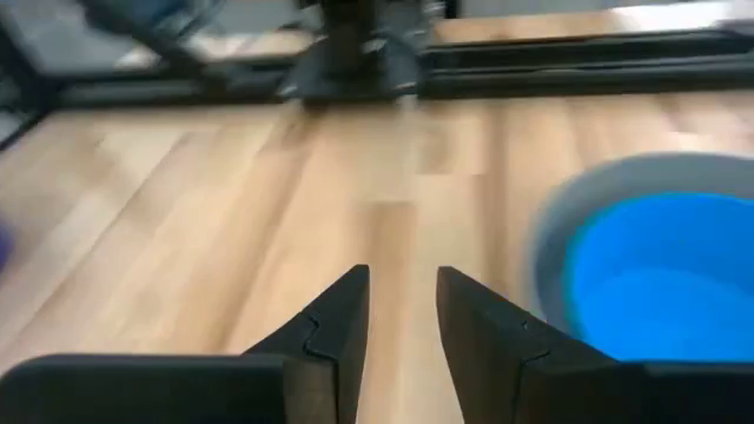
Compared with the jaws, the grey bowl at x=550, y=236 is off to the right.
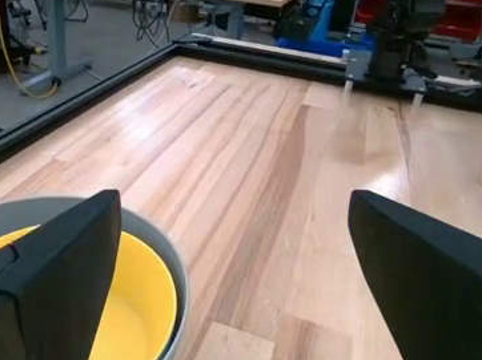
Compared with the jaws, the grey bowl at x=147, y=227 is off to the left.
